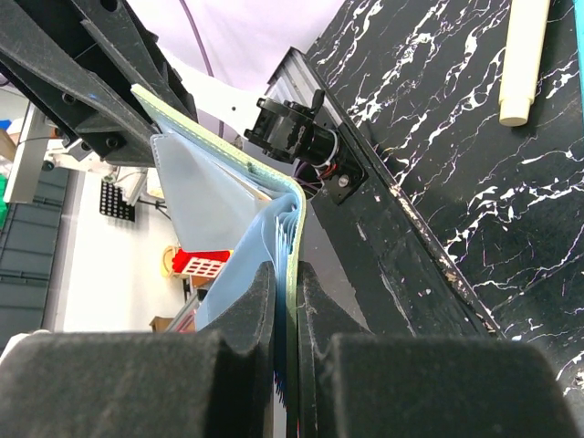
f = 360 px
From the camera, how far is the spot at (145, 221)? Answer in a sentence. Answer: The image puts the spot at (145, 221) at a depth of 2.977 meters.
Between the spot at (216, 194) and the spot at (349, 253), what's the distance? Answer in a sentence. Answer: In the real scene, the spot at (216, 194) and the spot at (349, 253) are separated by 0.381 meters, point to point.
Which is further into the scene, the spot at (153, 231) or the spot at (109, 282)? Answer in a sentence. Answer: In this photo, of the spot at (153, 231) and the spot at (109, 282), the more distant one is the spot at (153, 231).
How do the spot at (216, 194) and the spot at (349, 253) compare, which is closer to the camera? Answer in a sentence. Answer: Between the spot at (216, 194) and the spot at (349, 253), the one more in the foreground is the spot at (216, 194).
Is the spot at (176, 167) further back in the scene than the spot at (469, 160)? Answer yes or no. Answer: No
How far is the spot at (145, 221) to the spot at (176, 167)? Answer in a sentence. Answer: Measured in 3D, the distance from the spot at (145, 221) to the spot at (176, 167) is 3.063 meters.
